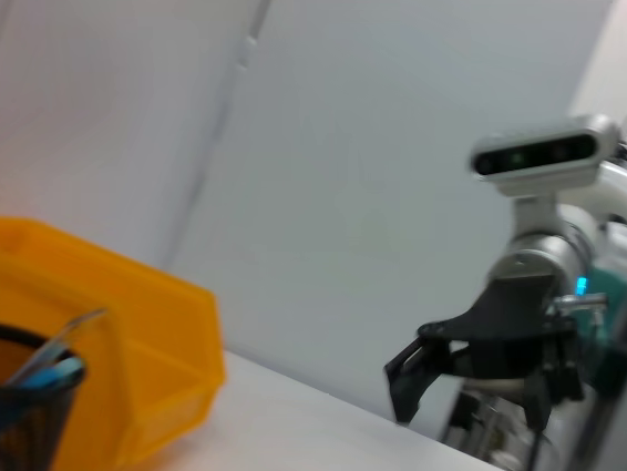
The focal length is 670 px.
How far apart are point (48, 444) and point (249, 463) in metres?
0.259

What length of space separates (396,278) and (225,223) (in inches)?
9.08

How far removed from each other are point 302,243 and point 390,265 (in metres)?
0.114

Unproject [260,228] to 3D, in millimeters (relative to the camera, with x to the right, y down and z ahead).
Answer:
(-67, -9, 862)

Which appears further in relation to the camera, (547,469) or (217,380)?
(547,469)

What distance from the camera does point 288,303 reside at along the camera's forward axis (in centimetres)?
85.5

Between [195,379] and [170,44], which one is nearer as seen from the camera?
[195,379]

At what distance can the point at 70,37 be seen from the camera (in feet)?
1.813

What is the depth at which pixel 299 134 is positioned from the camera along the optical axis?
85.2cm

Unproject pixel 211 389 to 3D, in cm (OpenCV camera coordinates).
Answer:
(-7.9, 11.9, 52.4)

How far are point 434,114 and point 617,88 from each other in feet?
6.556

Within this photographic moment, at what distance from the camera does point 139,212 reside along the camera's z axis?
0.768 m

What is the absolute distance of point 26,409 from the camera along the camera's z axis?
300mm

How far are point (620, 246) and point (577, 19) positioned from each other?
4.032 ft

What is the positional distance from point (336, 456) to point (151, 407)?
0.252 m

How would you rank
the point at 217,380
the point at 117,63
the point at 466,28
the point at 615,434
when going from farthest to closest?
the point at 615,434
the point at 466,28
the point at 117,63
the point at 217,380

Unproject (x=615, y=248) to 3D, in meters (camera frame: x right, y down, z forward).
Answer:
(0.829, 0.037, 1.860)

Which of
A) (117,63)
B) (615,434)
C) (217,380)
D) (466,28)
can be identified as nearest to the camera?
(217,380)

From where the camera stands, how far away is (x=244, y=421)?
2.102ft

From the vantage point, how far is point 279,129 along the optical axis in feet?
2.813

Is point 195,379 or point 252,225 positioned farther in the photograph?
point 252,225

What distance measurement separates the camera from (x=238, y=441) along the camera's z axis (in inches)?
23.18

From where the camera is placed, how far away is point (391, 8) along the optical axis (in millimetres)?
829
